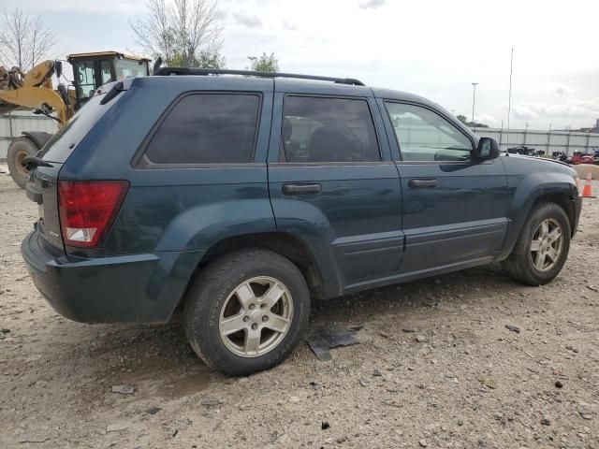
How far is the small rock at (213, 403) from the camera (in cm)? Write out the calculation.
Endpoints: (201, 404), (221, 401)
Actual size ≈ 12.0 cm
Size in pixels = √((221 - 201)² + (404 - 401)²) = 20 px
Focal length ≈ 460 px
Depth = focal length · actual size / size in pixels = 460 · 12.0 / 20 = 276.0 cm
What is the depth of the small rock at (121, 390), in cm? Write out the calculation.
Endpoints: (111, 389), (135, 389)
Actual size ≈ 14.5 cm
Size in pixels = 135 - 111 = 24 px
Depth = focal length · actual size / size in pixels = 460 · 14.5 / 24 = 277.9 cm
